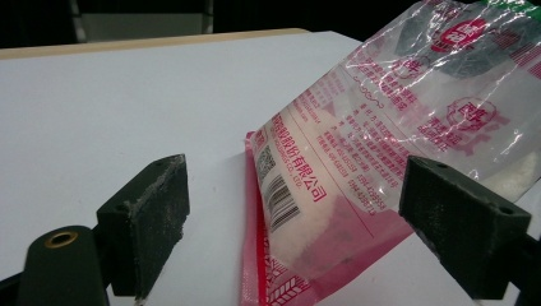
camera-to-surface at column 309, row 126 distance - 17.3cm.
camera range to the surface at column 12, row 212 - 16.6cm.
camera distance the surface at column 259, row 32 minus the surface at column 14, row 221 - 47.8cm.
